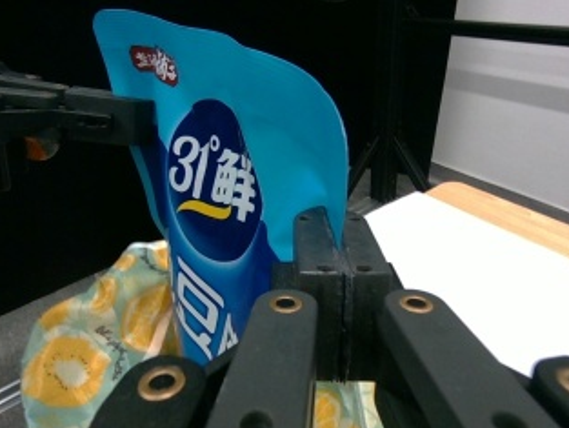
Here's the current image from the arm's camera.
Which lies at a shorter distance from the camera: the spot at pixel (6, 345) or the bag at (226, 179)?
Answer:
the bag at (226, 179)
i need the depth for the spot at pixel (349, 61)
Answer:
146.4 cm
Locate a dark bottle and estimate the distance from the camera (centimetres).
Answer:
no dark bottle in view
